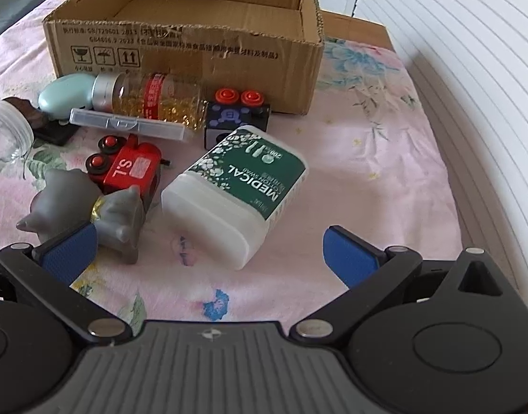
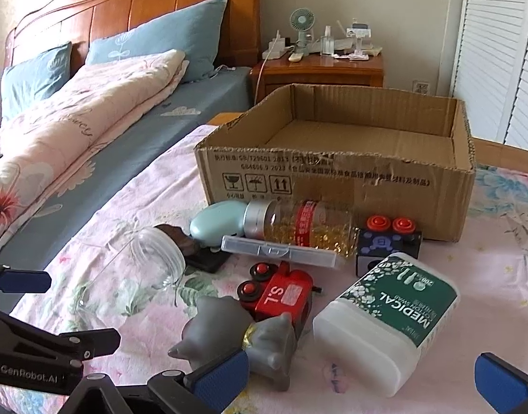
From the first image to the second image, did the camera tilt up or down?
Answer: up
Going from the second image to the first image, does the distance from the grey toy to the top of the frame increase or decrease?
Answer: decrease
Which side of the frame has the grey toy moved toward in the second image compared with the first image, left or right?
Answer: right
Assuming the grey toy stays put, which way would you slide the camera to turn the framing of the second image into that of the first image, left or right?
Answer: right
